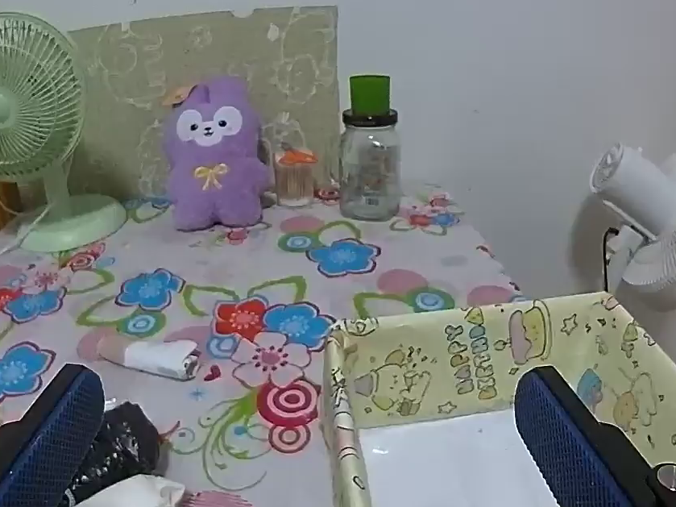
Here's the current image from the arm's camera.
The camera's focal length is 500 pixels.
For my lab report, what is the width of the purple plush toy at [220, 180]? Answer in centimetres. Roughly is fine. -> 13
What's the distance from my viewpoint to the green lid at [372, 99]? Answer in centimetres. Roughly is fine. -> 61
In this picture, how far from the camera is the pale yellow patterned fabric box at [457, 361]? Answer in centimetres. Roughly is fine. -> 30
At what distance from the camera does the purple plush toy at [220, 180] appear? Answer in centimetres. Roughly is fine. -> 64
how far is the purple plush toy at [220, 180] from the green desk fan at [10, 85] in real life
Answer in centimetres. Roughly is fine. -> 30
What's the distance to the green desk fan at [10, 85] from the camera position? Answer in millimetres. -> 490
